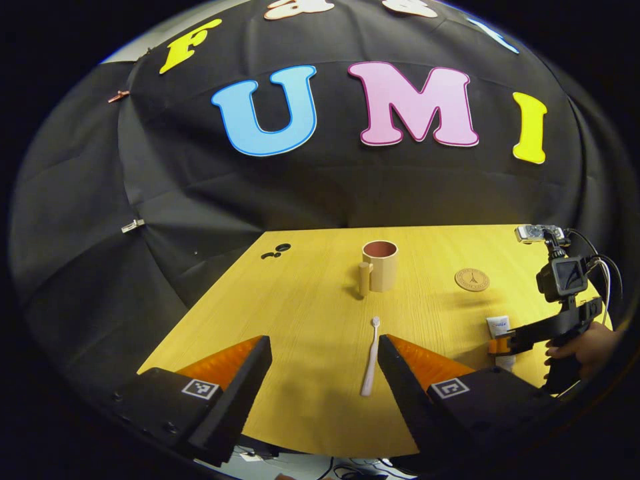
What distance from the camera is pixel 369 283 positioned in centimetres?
44.9

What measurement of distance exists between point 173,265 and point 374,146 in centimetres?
80.8

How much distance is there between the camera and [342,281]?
506 millimetres

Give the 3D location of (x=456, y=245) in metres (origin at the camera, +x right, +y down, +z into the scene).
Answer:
(0.417, 0.018, 0.558)

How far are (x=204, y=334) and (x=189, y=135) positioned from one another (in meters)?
0.713

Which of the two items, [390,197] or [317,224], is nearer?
[390,197]

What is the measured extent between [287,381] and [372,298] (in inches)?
10.30

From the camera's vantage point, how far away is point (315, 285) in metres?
0.506

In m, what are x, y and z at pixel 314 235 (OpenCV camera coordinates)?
(-0.021, -0.021, 0.777)

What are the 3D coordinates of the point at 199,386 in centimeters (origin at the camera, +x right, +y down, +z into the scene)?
(-5.7, 7.7, 6.4)

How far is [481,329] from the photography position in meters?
0.282

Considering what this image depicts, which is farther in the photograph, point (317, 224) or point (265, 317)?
point (317, 224)

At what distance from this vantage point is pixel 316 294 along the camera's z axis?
18.69 inches

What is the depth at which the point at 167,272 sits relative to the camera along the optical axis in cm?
62.3

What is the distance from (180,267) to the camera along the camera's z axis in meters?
0.667

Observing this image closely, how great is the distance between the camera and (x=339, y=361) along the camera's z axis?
30.1cm

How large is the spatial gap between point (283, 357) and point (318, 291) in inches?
8.01

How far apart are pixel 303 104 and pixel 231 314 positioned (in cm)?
64.7

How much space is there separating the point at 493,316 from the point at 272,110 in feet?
2.635

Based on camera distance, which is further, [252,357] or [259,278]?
[259,278]

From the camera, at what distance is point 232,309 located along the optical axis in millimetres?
450

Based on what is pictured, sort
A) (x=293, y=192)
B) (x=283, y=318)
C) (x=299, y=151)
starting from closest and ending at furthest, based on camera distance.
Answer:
1. (x=283, y=318)
2. (x=299, y=151)
3. (x=293, y=192)

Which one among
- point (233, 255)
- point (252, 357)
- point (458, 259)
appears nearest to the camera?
point (252, 357)
